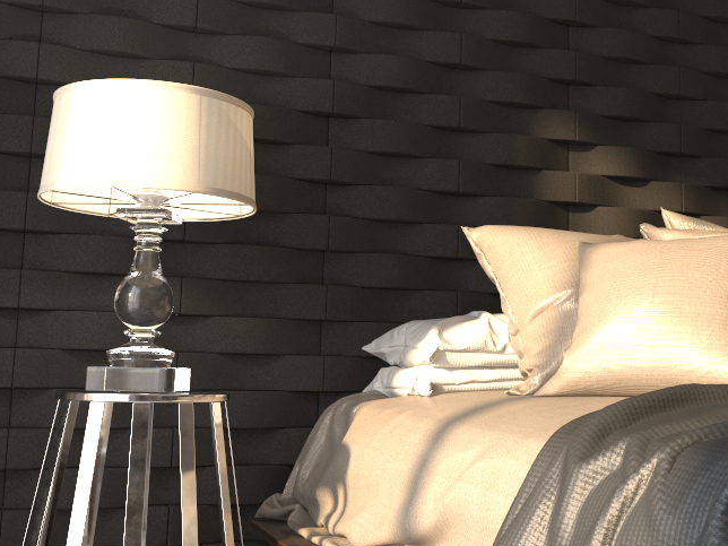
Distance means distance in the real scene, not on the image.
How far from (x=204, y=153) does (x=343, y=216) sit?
0.87m

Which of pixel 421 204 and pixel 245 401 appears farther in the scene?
pixel 421 204

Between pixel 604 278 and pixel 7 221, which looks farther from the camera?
pixel 7 221

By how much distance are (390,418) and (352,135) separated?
3.21 ft

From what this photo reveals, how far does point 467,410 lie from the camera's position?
81.2 inches

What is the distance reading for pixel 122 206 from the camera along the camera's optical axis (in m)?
2.44

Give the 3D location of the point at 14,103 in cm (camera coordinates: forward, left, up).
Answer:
(265, 91, 45)

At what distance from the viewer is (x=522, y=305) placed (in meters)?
2.40

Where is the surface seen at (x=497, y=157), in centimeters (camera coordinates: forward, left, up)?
(303, -41, 36)

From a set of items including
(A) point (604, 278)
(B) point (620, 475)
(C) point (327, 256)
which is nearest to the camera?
(B) point (620, 475)

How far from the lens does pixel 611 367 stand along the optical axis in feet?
6.54

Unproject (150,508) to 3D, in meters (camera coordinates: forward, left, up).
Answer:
(2.65, 0.55, -0.60)

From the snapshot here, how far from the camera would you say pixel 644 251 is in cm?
212

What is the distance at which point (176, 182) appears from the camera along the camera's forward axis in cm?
203

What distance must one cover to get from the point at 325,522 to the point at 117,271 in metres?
0.86

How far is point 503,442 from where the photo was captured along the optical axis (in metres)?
1.71

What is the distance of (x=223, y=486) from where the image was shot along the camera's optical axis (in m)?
2.11

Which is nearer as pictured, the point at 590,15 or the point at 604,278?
the point at 604,278

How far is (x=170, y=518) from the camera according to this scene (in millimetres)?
2653

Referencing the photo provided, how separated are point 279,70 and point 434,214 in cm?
62

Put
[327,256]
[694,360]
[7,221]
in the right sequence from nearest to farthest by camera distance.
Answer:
[694,360] → [7,221] → [327,256]

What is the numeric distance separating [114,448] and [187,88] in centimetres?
106

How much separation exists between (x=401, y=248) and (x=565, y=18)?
0.94 m
